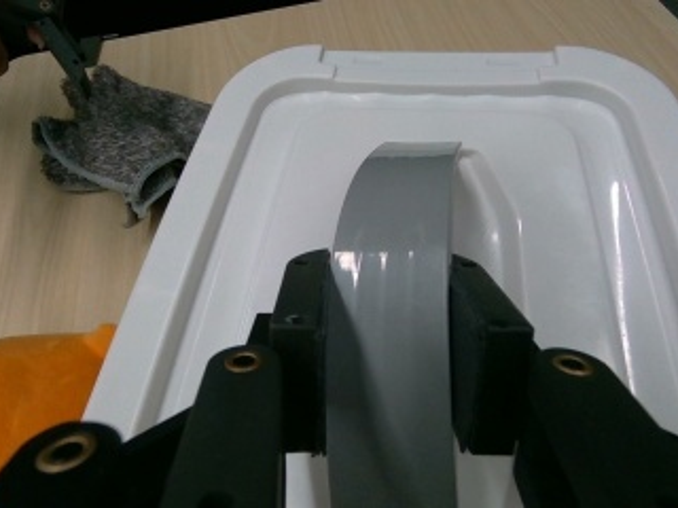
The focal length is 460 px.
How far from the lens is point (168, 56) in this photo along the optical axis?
0.418 metres

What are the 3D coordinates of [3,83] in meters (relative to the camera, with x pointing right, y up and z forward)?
(-0.307, 0.156, 0.415)

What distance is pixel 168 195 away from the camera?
325 mm

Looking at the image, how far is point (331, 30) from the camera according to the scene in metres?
0.420

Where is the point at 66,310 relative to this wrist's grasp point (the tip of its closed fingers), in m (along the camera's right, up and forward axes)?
(-0.179, -0.029, 0.175)

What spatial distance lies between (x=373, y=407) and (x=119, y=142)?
26.6cm

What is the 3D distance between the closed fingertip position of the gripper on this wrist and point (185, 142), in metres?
0.249

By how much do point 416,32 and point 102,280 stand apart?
12.92 inches

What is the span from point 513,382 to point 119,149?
0.903 feet

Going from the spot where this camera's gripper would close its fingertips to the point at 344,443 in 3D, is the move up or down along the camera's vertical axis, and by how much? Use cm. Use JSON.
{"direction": "down", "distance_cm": 2.4}

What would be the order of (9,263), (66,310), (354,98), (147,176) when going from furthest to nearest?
(9,263) → (66,310) → (147,176) → (354,98)

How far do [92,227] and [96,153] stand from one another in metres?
0.064

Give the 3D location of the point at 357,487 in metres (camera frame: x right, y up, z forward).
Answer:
(0.003, -0.038, 0.074)

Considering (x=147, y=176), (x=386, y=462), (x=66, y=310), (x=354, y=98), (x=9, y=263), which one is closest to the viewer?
(x=386, y=462)

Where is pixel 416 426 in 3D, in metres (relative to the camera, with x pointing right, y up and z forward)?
(0.012, -0.027, 0.072)

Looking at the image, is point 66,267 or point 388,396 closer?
point 388,396

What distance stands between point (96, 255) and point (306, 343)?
29.0 cm

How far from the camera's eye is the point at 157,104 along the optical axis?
0.349 meters

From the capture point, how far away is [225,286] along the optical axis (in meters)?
0.135

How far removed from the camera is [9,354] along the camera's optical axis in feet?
0.596

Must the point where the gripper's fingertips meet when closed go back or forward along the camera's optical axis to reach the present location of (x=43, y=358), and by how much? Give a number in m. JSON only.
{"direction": "forward", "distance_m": 0.071}

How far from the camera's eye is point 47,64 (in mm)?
426

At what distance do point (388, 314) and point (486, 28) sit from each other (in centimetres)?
40.7

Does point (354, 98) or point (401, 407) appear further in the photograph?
point (354, 98)

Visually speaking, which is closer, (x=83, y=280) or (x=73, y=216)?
(x=83, y=280)

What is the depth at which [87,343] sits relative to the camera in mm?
196

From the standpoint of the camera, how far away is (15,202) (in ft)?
1.113
